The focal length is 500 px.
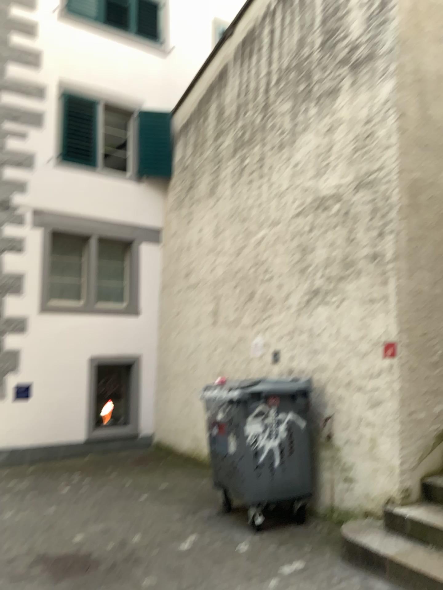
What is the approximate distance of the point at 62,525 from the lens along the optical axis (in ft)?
15.9

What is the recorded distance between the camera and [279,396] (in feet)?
14.9

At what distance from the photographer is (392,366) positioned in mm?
4016

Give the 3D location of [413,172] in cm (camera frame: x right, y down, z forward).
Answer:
(162, -102, 421)

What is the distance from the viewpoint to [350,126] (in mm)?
4746

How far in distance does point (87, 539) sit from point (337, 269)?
3.35 m

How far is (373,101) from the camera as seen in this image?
4500mm

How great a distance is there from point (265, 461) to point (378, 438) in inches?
40.0

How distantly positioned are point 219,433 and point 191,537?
97 centimetres

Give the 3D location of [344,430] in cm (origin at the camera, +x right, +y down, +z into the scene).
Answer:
(108, 122, 441)

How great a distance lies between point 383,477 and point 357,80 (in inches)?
140

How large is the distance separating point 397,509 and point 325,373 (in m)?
1.35

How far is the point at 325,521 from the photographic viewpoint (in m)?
4.37

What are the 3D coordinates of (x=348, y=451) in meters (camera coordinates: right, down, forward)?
(1.10, 1.38, 4.32)

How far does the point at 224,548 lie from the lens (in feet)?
13.2

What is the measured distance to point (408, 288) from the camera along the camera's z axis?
13.2 feet

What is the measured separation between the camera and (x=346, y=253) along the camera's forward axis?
15.0 feet
